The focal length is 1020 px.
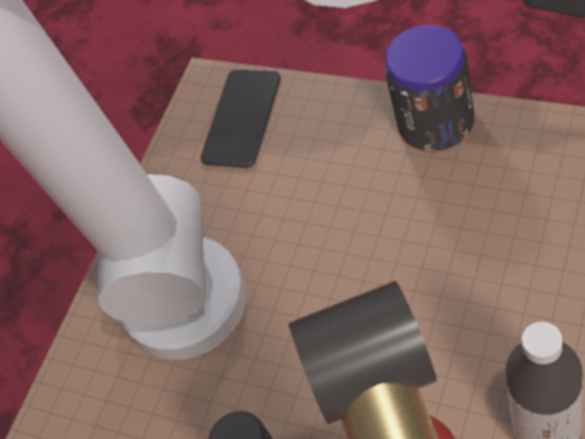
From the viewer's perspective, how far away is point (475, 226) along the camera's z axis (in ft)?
3.611

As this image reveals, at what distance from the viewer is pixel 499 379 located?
1.004 meters

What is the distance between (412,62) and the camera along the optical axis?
1.080 metres

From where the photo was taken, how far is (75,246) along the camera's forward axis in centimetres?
197.7

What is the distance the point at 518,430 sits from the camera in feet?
3.017

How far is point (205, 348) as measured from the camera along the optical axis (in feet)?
3.539

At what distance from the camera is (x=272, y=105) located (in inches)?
49.15

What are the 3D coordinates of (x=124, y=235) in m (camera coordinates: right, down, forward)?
(-0.154, 0.014, 0.935)

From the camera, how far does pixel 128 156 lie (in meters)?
0.905

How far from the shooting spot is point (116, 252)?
95.8 centimetres
